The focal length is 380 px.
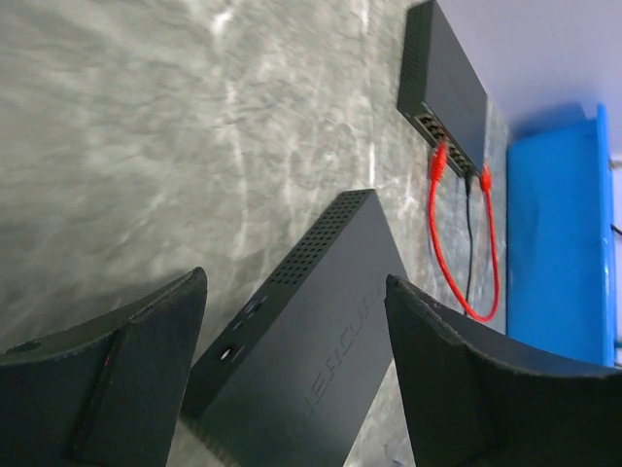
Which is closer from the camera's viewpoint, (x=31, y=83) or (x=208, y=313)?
(x=31, y=83)

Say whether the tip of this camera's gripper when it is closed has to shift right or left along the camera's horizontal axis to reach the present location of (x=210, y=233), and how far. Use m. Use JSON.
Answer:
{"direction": "left", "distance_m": 0.039}

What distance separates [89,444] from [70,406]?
0.040ft

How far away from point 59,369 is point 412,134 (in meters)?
0.323

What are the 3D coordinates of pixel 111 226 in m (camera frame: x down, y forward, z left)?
(-0.004, 0.138, 0.072)

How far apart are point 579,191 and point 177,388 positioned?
1.894ft

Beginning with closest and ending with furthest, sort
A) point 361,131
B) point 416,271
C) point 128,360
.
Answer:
point 128,360
point 361,131
point 416,271

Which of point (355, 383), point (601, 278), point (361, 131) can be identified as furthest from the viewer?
point (601, 278)

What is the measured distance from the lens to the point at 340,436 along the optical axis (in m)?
0.201

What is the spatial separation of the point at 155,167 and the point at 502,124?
58.7cm

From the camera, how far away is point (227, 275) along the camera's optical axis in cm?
17.8

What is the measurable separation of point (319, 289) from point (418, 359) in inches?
3.48

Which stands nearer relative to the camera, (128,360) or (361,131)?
(128,360)

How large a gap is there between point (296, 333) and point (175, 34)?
0.463ft

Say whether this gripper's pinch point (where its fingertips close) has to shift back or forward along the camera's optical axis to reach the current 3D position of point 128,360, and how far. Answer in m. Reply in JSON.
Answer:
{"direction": "back", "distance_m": 0.062}

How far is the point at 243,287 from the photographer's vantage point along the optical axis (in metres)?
0.185

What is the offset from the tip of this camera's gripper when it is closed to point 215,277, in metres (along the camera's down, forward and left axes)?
(0.001, 0.023, 0.037)

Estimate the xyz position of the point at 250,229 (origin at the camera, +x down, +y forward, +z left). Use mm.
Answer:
(-3, 189, 30)

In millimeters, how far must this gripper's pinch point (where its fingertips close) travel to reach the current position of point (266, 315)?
31

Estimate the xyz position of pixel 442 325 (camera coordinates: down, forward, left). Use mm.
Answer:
(22, 93, -33)

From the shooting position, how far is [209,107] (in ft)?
0.565

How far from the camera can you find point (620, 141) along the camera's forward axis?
2.173 feet

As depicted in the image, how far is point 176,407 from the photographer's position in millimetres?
118

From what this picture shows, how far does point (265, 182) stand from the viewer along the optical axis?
198 millimetres

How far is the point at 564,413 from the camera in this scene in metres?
0.049

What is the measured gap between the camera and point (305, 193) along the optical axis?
0.222m

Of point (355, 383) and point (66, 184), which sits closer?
point (66, 184)
